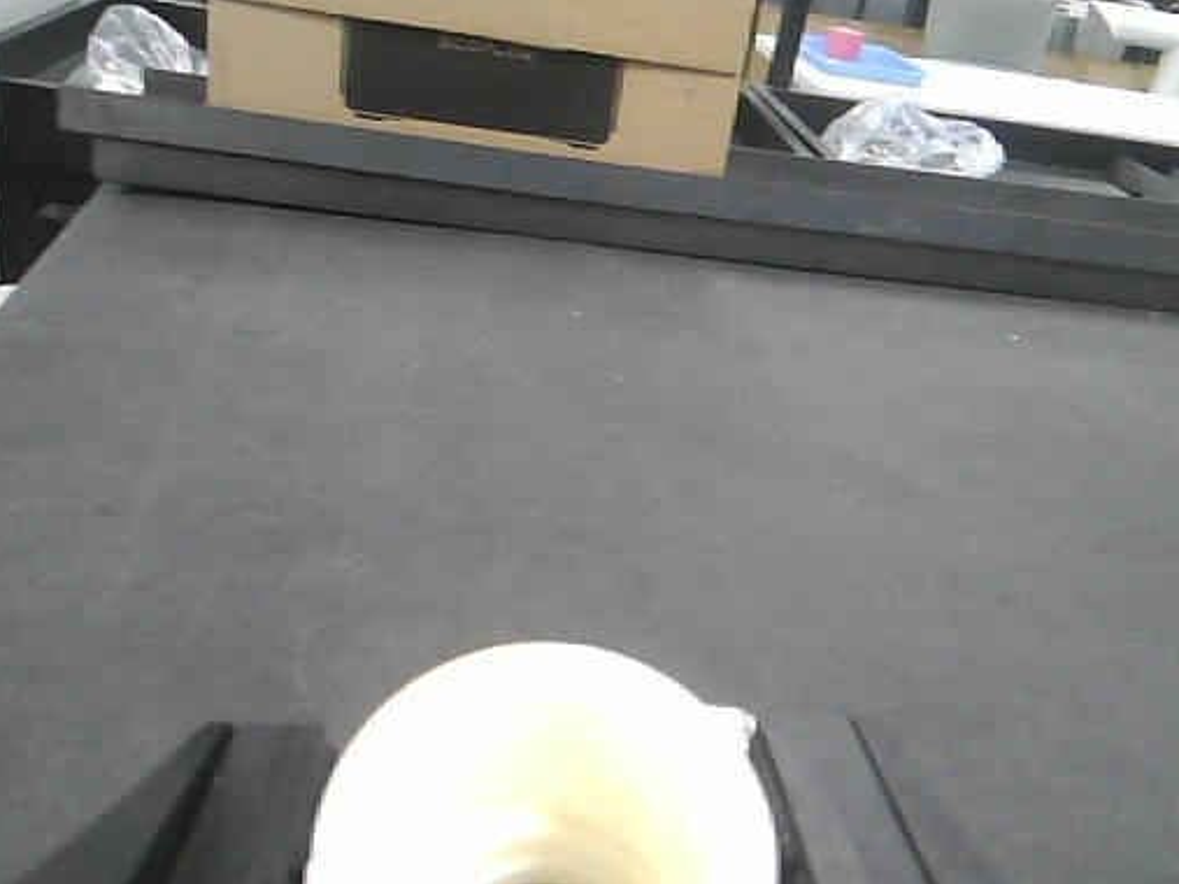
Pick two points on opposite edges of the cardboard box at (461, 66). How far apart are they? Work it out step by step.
True span ≈ 48.2 cm
Edge pixels: (212, 66), (742, 66)
Span in the image = 742 − 212 = 530 px
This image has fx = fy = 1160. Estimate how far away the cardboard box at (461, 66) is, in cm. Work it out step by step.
Distance from the camera = focal length × true span ÷ span in the image = 1160 × 48.2 ÷ 530 = 105.5 cm
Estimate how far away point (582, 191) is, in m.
1.057
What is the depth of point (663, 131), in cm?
109.4
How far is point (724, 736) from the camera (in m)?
0.110
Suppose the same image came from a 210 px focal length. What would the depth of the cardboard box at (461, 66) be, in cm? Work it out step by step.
Distance from the camera = focal length × true span ÷ span in the image = 210 × 48.2 ÷ 530 = 19.1 cm
